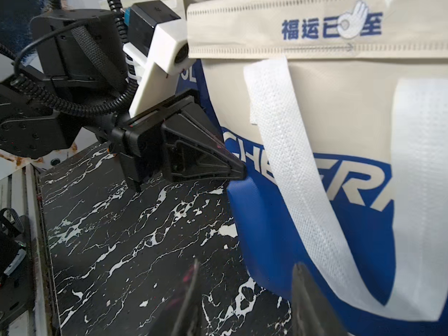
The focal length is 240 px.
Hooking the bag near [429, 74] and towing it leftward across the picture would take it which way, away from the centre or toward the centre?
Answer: toward the centre
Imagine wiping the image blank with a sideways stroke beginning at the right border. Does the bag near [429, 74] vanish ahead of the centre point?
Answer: yes
